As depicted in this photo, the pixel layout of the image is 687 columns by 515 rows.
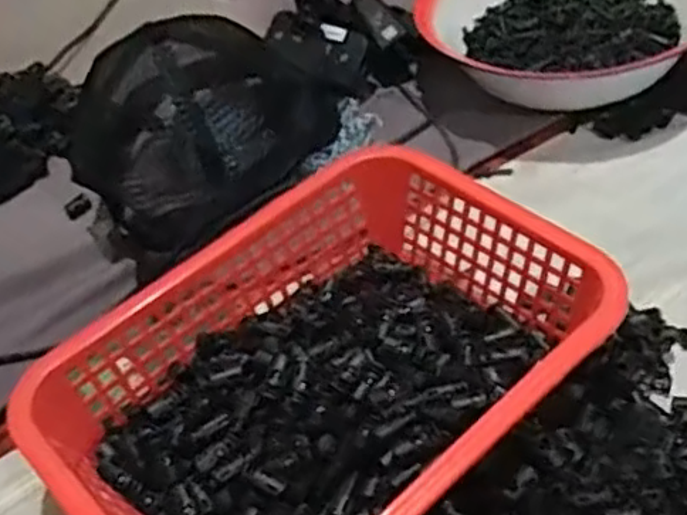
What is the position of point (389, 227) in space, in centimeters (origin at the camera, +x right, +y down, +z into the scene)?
(3.3, -1.9, 57.3)

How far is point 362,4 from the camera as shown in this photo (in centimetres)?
75.0

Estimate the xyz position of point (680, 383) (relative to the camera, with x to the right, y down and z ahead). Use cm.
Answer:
(20.9, 7.8, 48.8)

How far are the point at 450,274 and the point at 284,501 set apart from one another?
20.0 cm

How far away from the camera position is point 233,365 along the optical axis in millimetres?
495

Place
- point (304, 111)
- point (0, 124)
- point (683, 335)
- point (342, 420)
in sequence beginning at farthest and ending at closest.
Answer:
point (0, 124) > point (304, 111) > point (683, 335) > point (342, 420)

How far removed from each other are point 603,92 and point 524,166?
0.336 ft

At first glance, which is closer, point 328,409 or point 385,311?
point 328,409

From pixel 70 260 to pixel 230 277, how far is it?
16.5cm

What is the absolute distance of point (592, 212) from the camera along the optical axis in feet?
1.977

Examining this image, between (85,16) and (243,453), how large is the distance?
584 mm

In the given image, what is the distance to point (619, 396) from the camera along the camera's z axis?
0.460 m

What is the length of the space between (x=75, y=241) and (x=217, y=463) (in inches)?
9.72

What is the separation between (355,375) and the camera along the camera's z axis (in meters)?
0.478

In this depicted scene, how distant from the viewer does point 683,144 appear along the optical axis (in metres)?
0.650

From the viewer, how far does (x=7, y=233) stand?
62.9 centimetres

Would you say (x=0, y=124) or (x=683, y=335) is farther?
(x=0, y=124)

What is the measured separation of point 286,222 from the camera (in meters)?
0.525

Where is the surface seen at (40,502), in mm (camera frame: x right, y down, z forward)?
(-176, 144, 473)

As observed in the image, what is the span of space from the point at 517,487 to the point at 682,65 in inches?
17.78

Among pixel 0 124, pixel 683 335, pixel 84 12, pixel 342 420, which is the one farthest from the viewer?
pixel 84 12

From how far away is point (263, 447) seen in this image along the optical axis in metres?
0.457

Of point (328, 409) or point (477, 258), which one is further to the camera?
point (477, 258)
